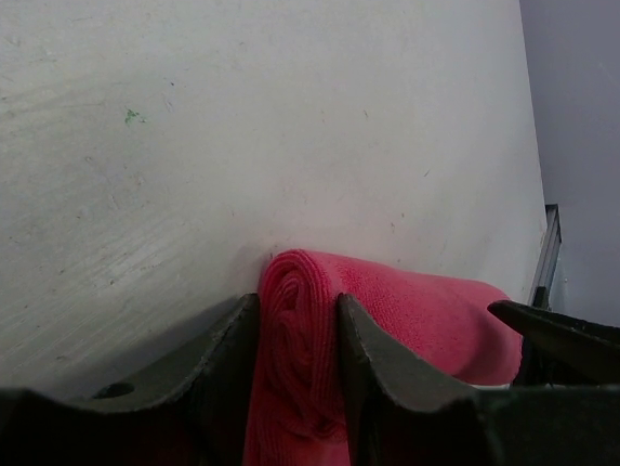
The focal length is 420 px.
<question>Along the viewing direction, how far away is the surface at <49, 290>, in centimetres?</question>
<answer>Maybe 10 cm.</answer>
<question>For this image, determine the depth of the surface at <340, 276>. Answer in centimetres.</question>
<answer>Depth: 15 cm.</answer>
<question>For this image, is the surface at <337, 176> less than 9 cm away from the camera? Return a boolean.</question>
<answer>false</answer>
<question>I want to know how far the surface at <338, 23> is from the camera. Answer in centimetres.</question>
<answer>Maybe 20 cm.</answer>
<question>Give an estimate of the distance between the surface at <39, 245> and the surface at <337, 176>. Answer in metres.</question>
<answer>Looks like 0.13 m.</answer>
